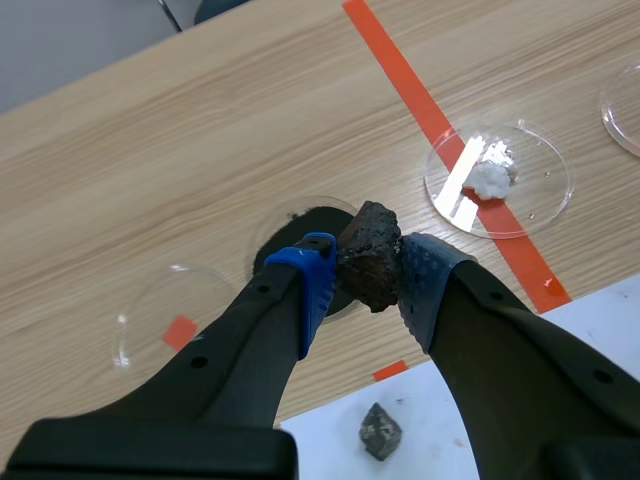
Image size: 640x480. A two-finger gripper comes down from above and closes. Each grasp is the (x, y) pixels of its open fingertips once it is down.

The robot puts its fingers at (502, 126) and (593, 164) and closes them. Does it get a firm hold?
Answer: No

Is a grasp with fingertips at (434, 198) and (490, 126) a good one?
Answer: No

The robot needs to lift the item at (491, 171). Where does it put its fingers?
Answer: [[460, 213], [520, 140]]

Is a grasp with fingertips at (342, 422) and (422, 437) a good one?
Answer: Yes

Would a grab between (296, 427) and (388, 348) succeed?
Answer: No

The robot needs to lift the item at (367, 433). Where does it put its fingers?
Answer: [[363, 386], [395, 478]]

